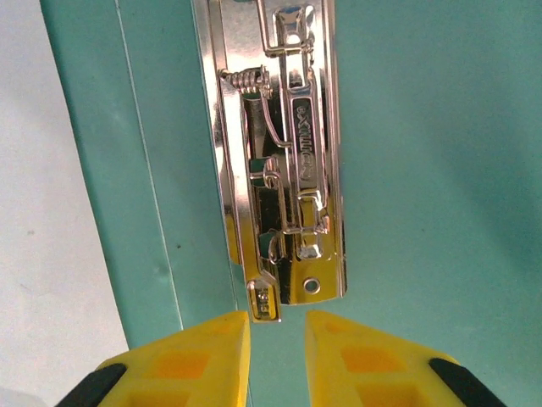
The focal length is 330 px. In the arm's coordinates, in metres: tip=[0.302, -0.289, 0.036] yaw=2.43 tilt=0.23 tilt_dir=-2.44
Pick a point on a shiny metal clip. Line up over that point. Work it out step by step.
Shiny metal clip: pixel (292, 170)
Going straight down, the gripper lands at: (276, 321)
Error right in the image ~ 0.005 m
Error up in the image ~ 0.044 m
Image right, in the arm's axes = (cos(yaw), sin(yaw)) = (cos(2.43), sin(2.43)) = (-0.757, 0.653)
Image up, in the arm's axes = (-sin(yaw), cos(yaw)) = (-0.653, -0.757)
Move = error right * image right + error up * image up = 0.005 * (-0.757, 0.653) + 0.044 * (-0.653, -0.757) = (-0.033, -0.030) m
New position = tip + move = (0.302, -0.289) + (-0.033, -0.030) = (0.269, -0.319) m
Length of the move = sqrt((-0.033)**2 + (-0.030)**2) = 0.045 m
Already lined up (within 0.02 m)? 0.045 >= 0.02, so no
